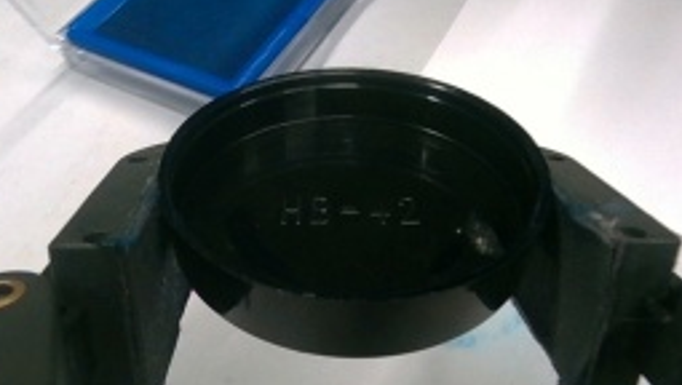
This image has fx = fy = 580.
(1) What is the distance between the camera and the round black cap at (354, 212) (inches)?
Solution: Approximately 3.6in.
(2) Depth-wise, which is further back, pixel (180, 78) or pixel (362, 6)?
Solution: The farther one is pixel (362, 6).
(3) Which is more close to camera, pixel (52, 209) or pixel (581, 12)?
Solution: Pixel (52, 209) sits closer.
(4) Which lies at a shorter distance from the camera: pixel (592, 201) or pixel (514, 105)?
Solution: Going with pixel (592, 201).
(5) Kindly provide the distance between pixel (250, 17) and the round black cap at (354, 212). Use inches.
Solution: Roughly 5.9in.
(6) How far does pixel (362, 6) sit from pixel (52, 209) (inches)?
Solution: Roughly 5.6in in a straight line.
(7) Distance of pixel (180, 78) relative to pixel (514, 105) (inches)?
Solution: I'd say 4.5in.
